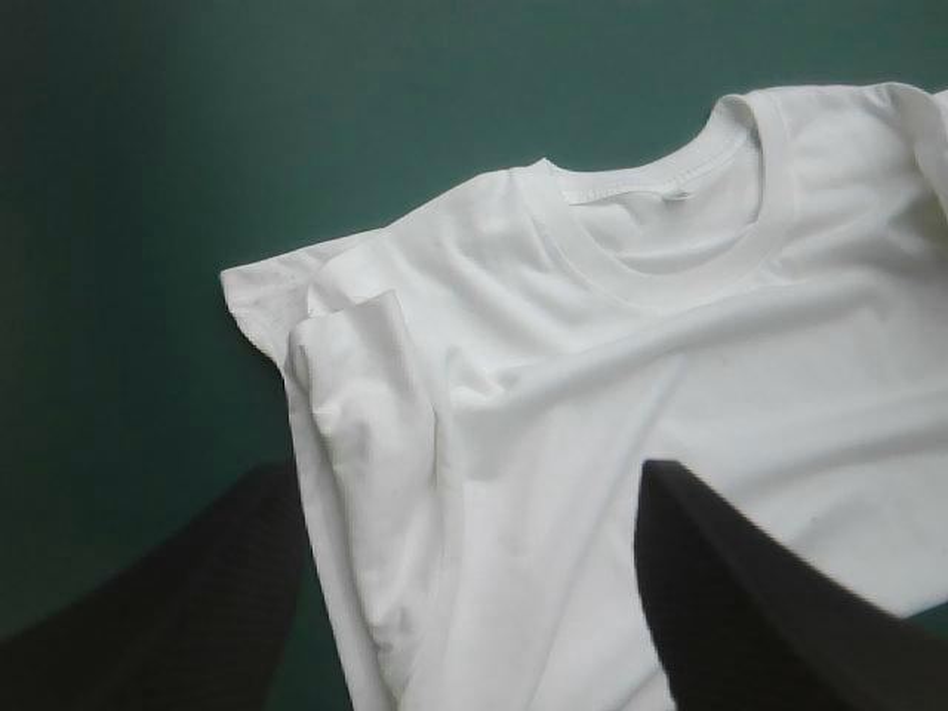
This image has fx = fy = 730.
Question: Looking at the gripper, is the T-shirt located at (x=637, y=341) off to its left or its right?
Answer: My answer: right.

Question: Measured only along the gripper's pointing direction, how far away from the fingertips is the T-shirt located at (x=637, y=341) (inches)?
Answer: Something like 10.8 inches.

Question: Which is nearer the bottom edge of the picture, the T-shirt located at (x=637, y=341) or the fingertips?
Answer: The fingertips are closer to the bottom edge than the T-shirt located at (x=637, y=341).

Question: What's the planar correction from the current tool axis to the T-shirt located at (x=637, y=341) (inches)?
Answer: You'd move 3.7 inches to the right and 3.3 inches down.

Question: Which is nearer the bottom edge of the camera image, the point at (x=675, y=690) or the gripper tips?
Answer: The point at (x=675, y=690) is nearer the bottom of the camera image than the gripper tips.

